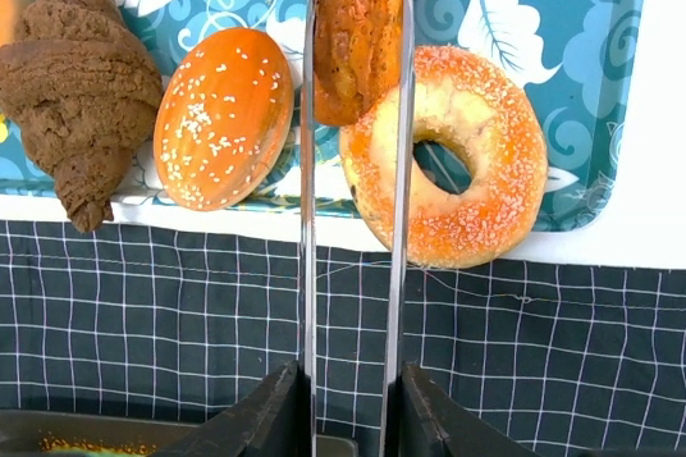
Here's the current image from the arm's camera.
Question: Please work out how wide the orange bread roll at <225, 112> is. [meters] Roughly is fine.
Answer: 0.05 m

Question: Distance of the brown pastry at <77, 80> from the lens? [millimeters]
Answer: 205 mm

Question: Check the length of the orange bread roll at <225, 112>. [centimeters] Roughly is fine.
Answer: 8 cm

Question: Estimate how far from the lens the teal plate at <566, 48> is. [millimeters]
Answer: 227 mm

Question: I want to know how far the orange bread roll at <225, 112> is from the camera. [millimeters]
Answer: 204 mm

